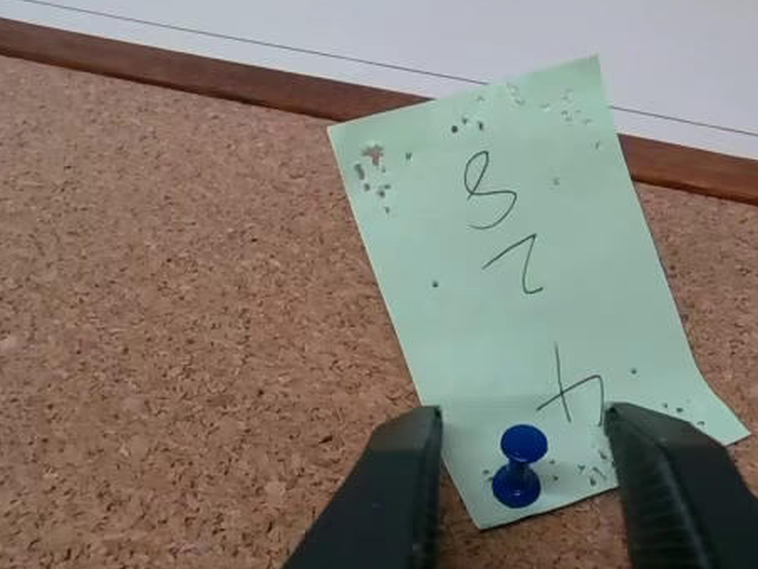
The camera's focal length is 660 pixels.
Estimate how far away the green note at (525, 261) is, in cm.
11.7
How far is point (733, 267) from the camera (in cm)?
14.5
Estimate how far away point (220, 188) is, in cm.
15.9
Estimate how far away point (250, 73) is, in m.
0.20
